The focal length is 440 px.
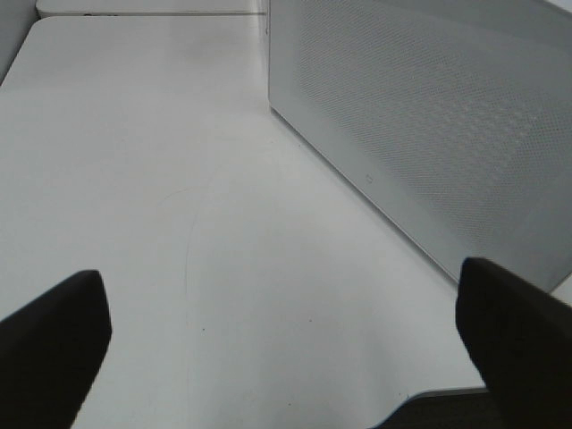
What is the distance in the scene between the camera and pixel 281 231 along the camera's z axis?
43.6cm

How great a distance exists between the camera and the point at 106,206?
1.477 feet

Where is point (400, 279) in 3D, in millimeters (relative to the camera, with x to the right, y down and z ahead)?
(107, 78, 407)

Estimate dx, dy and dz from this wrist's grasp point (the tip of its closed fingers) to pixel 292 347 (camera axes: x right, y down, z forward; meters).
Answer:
(0.007, 0.093, 0.243)

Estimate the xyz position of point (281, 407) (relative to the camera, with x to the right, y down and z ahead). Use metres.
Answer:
(-0.002, 0.160, 0.334)

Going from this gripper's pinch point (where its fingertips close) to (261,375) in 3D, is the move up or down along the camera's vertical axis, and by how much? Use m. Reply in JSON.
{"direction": "down", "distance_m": 0.110}

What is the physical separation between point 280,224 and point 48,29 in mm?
487

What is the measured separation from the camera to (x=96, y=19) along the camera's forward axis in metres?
0.68

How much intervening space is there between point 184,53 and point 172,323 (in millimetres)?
404

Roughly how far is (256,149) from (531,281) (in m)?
0.30

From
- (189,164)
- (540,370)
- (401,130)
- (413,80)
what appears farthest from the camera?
(189,164)

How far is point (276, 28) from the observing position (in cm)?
45.3

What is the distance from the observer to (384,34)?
334 millimetres

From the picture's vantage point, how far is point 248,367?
0.35 meters

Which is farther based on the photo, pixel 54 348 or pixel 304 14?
pixel 304 14

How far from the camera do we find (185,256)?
0.41 meters

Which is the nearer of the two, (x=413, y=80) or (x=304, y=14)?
(x=413, y=80)

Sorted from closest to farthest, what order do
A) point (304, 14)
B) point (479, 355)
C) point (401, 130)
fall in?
point (479, 355), point (401, 130), point (304, 14)

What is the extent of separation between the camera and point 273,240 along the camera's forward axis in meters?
0.43

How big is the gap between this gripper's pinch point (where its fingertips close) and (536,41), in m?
0.22

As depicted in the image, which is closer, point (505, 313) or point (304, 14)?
point (505, 313)

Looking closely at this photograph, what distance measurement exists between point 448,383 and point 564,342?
0.30 m

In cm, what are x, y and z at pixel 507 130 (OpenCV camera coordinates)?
(14.1, -4.1, 28.2)

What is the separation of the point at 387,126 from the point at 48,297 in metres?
0.32

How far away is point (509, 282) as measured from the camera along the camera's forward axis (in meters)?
0.10

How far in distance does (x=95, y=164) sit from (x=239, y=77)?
8.75 inches

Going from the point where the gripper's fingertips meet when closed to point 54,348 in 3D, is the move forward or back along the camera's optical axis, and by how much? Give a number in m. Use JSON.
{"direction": "back", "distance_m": 0.026}
